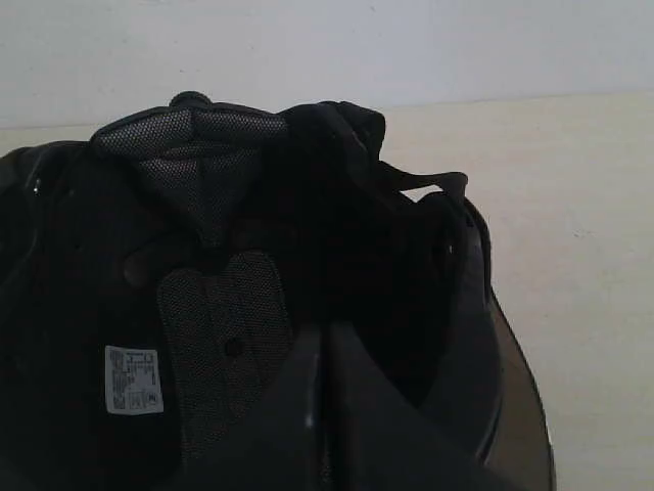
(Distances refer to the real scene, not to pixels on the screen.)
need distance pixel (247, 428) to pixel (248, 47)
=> around 61.8 centimetres
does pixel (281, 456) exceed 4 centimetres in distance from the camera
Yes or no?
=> yes
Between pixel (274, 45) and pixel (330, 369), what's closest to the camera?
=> pixel (330, 369)
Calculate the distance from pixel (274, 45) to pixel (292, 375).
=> around 59.7 centimetres
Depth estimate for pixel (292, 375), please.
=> around 9.0 centimetres
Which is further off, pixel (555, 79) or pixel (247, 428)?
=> pixel (555, 79)
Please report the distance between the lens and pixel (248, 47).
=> around 63.3 centimetres
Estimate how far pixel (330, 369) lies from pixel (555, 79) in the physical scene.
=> around 65.7 centimetres
